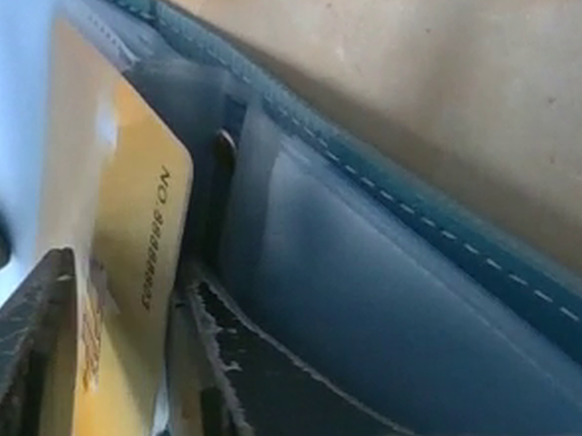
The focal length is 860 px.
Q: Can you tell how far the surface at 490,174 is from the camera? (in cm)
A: 10.8 centimetres.
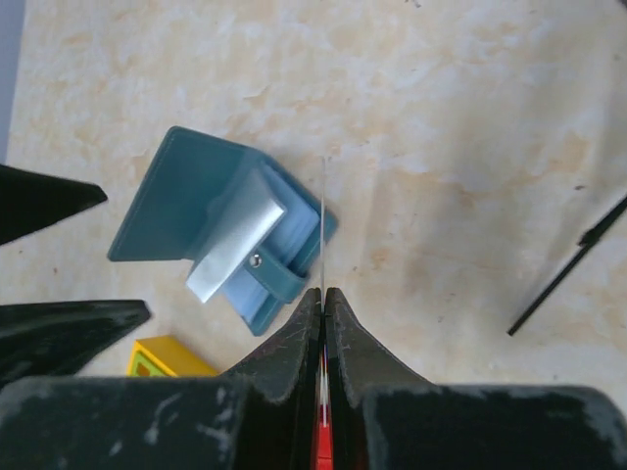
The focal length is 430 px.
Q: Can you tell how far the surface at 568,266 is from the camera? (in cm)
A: 18.7 centimetres.
